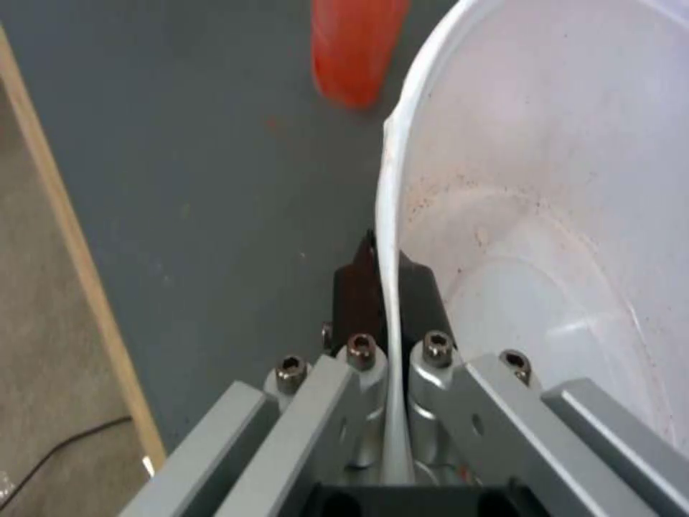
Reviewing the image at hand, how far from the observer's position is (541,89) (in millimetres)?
175

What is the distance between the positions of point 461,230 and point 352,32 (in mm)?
111

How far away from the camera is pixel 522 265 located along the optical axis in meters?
0.20

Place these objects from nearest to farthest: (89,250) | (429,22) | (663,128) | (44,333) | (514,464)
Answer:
(514,464), (663,128), (89,250), (429,22), (44,333)

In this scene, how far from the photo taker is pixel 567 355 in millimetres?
192

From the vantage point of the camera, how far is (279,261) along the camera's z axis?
217mm

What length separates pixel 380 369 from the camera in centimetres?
9.3

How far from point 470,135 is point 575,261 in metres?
0.09

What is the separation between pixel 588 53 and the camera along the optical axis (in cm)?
16.4

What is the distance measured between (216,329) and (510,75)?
18.5 cm

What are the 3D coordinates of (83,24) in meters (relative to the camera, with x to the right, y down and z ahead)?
(-0.189, -0.126, 0.251)

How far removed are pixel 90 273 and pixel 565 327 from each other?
0.27 meters

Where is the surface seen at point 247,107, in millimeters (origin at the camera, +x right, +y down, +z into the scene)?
(-70, -80, 250)

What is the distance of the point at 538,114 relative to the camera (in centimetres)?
18.1

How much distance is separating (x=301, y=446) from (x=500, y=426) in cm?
4.1

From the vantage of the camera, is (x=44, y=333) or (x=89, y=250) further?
(x=44, y=333)

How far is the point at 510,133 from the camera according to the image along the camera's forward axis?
186mm

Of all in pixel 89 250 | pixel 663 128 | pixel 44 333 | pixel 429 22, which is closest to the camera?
pixel 663 128

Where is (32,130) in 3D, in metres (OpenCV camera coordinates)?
(-0.198, -0.060, 0.219)

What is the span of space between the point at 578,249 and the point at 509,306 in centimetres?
5.0

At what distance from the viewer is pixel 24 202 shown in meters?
0.93

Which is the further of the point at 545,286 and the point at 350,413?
the point at 545,286

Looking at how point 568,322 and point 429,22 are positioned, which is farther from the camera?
point 429,22
